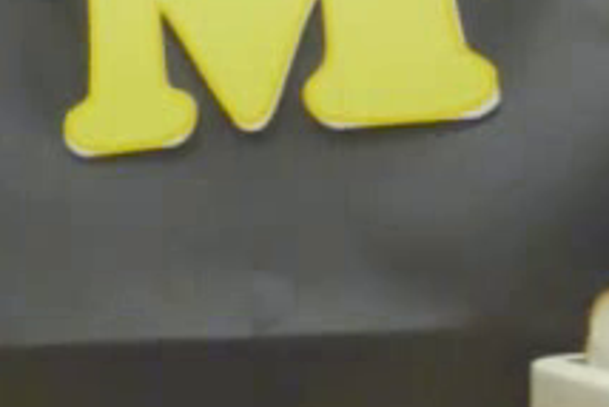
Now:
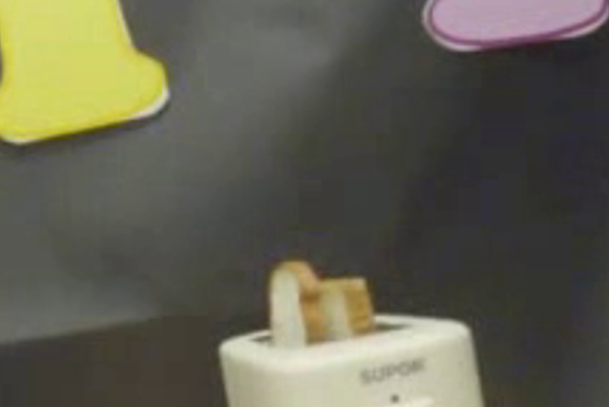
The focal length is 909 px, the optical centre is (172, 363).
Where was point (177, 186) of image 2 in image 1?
[498, 194]
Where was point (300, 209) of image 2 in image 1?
out of view
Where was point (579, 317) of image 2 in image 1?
out of view
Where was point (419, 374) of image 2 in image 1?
out of view
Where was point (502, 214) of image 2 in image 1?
out of view
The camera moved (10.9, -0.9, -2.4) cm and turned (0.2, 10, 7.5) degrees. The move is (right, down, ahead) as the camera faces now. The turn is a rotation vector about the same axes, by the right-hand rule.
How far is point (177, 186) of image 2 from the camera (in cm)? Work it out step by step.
Match in image 1: (498, 194)
Lens distortion: too large to triangulate
Depth by eye ≈ 70.4 cm
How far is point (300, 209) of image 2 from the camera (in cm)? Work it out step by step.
Match in image 1: out of view, so can't triangulate
Depth by eye ≈ 69.3 cm
